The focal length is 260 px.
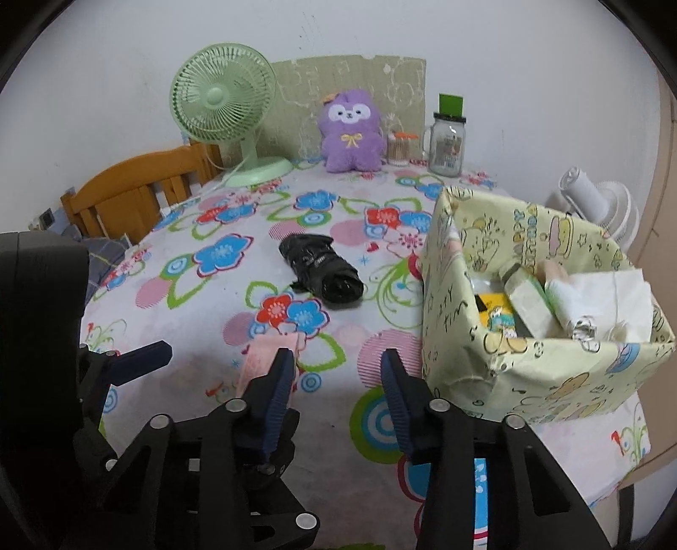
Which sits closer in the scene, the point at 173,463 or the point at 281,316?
the point at 173,463

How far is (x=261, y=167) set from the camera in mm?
530

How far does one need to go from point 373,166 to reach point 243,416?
533 millimetres

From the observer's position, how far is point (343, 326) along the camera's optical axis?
8.58 inches

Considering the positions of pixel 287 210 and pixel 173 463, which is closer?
pixel 173 463

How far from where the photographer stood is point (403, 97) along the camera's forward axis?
494mm

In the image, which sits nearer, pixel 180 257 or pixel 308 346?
pixel 308 346

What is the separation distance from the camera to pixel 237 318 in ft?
0.76

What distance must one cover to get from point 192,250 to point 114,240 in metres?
0.80

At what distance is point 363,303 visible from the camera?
236mm

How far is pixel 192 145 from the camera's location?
1.841 ft

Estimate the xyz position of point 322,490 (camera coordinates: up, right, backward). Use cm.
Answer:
(-12.1, -0.8, -12.3)

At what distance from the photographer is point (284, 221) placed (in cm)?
36.2

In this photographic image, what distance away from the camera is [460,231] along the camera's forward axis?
0.20 m

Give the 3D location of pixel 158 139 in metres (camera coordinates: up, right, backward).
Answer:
(0.467, -0.551, -0.568)

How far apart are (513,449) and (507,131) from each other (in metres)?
0.77

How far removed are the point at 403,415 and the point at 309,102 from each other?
68.2 cm
